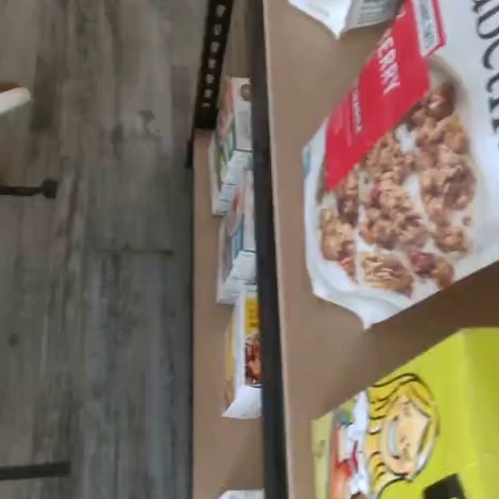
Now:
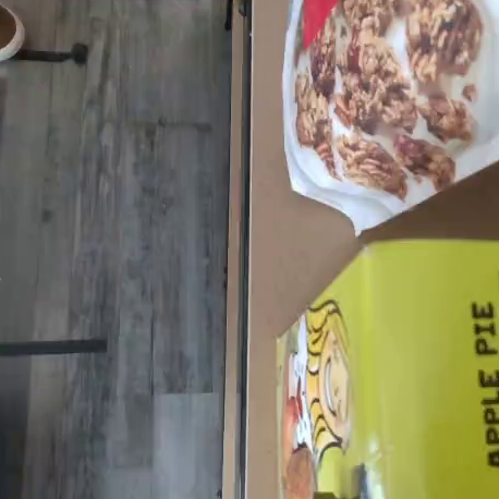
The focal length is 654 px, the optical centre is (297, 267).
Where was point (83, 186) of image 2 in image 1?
[50, 311]
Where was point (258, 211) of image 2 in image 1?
[289, 312]
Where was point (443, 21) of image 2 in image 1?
[447, 176]
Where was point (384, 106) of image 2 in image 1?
[401, 230]
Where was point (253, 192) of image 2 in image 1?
[284, 297]
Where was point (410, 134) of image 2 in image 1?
[421, 249]
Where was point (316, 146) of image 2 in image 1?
[340, 260]
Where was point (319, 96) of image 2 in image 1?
[345, 224]
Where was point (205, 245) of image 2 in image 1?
[169, 363]
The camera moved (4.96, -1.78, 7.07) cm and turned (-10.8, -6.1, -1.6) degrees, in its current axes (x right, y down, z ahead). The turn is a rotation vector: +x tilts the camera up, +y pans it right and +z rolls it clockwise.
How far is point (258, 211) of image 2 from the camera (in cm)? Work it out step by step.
In image 1: (289, 312)
Lens distortion: small
With the camera's turn undone = (289, 312) rotated by (10.8, 6.1, 1.6) degrees = (360, 189)
Parallax in x = 360 − 258 = 102 px
Pixels from centre = 360 − 297 = 63 px
Depth = (focal length × move right − pixels from centre × move ahead) / parallax = (654 × 4.96 − 63 × 7.07) / 102 = (3243.84 − 445.41) / 102 = 2798.43 / 102 = 27.4 cm
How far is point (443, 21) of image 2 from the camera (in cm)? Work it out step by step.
In image 1: (447, 176)
Lens distortion: small
With the camera's turn undone = (447, 176) rotated by (10.8, 6.1, 1.6) degrees = (536, 46)
Parallax in x = 536 − 443 = 93 px
Pixels from centre = 536 − 297 = 239 px
Depth = (focal length × move right − pixels from centre × move ahead) / parallax = (654 × 4.96 − 239 × 7.07) / 93 = (3243.84 − 1689.73) / 93 = 1554.11 / 93 = 16.7 cm
